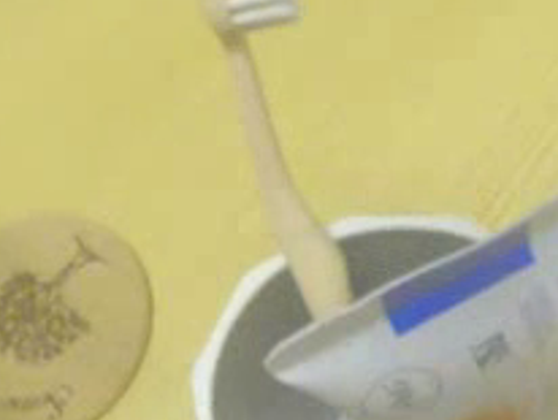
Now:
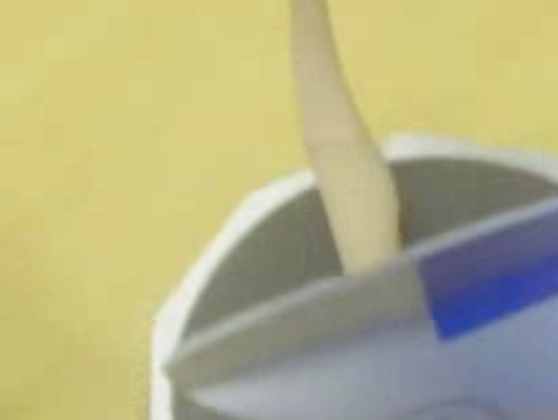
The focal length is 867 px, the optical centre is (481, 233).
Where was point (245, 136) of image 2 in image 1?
[28, 105]
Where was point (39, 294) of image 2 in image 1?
out of view
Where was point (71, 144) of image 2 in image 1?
out of view
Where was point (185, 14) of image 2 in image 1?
out of view
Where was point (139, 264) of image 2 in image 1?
out of view
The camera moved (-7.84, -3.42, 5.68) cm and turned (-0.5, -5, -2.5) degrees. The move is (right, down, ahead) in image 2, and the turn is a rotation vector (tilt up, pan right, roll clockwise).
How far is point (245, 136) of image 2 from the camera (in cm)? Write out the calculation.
Match in image 1: (28, 105)
Lens distortion: too large to triangulate
Depth by eye ~ 28.5 cm
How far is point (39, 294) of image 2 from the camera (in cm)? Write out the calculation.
Match in image 1: out of view, so can't triangulate
Depth by eye ~ 26.0 cm
